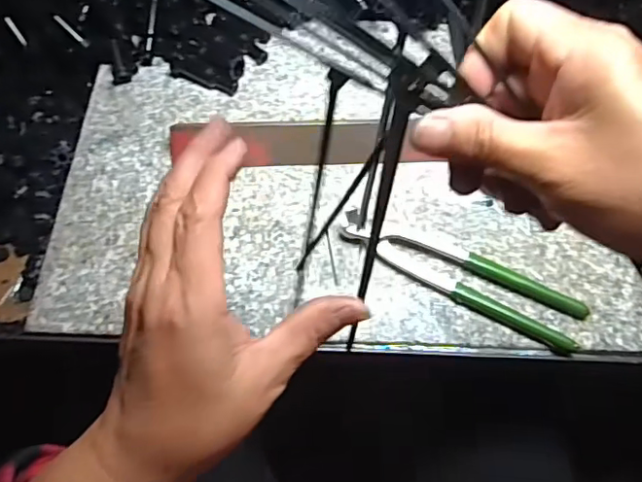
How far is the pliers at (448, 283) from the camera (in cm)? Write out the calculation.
Edges: (339, 226), (579, 347)
Physical size across the line of sight ≈ 21.0 cm
Size in the image = sqrt((579 - 339)^2 + (347 - 226)^2) = 269 px
Focal length ≈ 570 px
Depth = focal length * physical size / size in the image = 570 * 21.0 / 269 = 44.5 cm
